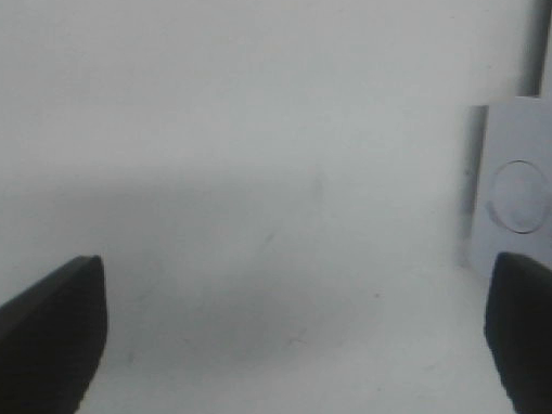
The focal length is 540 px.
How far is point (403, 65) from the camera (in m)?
0.28
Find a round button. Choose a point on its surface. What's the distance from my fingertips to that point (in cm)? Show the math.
Where the fingertips would meet: at (298, 293), depth ~ 12.0 cm
Round button: at (518, 190), depth ~ 27.7 cm
Forward = object depth - fingertip depth = 27.7 - 12.0 = 15.7 cm
Right of the fingertips ~ 11.2 cm
Down from the fingertips ~ -1.3 cm
Distance = sqrt(forward**2 + right**2 + down**2) = sqrt(15.7**2 + 11.2**2 + (-1.3)**2) = 19.3 cm
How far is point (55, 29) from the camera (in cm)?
21.5
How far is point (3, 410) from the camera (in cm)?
7.9
